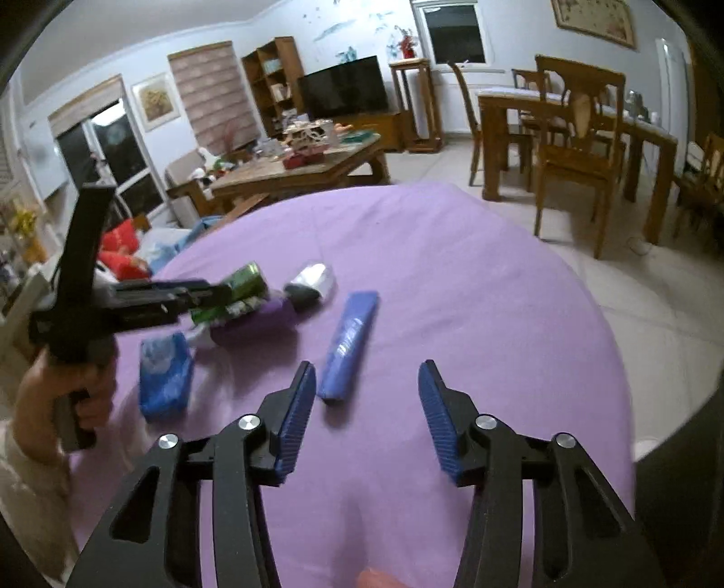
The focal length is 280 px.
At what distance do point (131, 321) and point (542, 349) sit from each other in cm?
23.2

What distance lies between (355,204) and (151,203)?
369.8cm

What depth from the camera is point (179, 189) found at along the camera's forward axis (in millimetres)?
2494

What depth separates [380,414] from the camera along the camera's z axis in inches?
5.37

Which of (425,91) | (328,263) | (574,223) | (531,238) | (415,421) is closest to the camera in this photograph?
(415,421)

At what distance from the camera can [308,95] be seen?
114.83 inches

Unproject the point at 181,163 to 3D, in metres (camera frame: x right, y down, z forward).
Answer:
(-2.269, -1.754, 2.613)

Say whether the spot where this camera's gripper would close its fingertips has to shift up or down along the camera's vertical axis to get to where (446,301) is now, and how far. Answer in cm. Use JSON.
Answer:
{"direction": "up", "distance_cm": 3.9}

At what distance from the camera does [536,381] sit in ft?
0.40

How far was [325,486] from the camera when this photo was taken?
0.374 feet

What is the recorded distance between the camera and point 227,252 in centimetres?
31.5

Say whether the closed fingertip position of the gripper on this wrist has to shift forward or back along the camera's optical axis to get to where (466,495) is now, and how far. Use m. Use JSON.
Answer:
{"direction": "back", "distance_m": 0.034}

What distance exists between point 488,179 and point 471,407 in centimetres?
194.0

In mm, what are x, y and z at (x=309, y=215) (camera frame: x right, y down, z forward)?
(-65, -106, 322)

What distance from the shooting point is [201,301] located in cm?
18.0

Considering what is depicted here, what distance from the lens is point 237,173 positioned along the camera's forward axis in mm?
2066

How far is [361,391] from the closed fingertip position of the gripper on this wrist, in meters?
0.02

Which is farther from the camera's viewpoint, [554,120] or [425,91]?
[425,91]

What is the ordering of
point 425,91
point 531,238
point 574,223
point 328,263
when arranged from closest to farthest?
point 531,238, point 328,263, point 574,223, point 425,91

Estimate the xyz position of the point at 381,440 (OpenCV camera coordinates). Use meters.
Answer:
(0.008, 0.067, 0.126)

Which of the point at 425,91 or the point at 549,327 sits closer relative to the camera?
the point at 549,327

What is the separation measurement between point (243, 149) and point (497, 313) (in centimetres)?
423.1

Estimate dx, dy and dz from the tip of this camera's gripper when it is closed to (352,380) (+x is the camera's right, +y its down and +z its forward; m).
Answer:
(-0.007, 0.007, 0.026)

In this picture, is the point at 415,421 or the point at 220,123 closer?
the point at 415,421

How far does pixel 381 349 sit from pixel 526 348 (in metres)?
0.09

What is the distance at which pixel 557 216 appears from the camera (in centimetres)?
144.4

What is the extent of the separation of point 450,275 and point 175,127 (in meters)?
4.06
